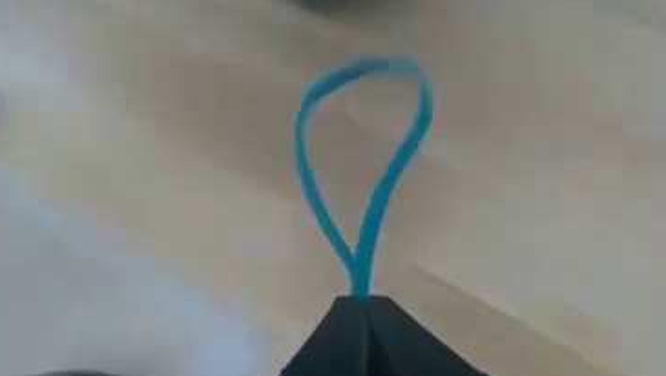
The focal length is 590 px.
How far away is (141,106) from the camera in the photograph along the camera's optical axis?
34.5 centimetres

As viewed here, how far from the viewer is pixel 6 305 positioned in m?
0.329

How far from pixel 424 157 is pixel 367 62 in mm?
61

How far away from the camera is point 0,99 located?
0.382 meters

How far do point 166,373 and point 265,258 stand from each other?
77mm

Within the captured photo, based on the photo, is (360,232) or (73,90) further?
(73,90)

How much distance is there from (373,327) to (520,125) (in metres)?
0.210

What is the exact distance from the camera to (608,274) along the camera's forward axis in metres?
0.246

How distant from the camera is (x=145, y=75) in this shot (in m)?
0.351

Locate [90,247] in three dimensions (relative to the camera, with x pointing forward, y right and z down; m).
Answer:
(0.324, -0.138, 0.034)

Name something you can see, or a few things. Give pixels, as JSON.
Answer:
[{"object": "thin blue rubber band", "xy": [362, 154]}]

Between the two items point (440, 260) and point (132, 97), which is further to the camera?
point (132, 97)

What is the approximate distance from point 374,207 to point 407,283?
40 millimetres

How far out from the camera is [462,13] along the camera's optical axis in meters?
0.303

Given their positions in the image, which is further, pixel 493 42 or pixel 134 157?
pixel 134 157

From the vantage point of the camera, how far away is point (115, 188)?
0.332m

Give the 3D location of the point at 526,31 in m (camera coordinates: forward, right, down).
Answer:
(0.291, 0.091, -0.073)

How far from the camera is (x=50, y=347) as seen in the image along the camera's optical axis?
311 mm
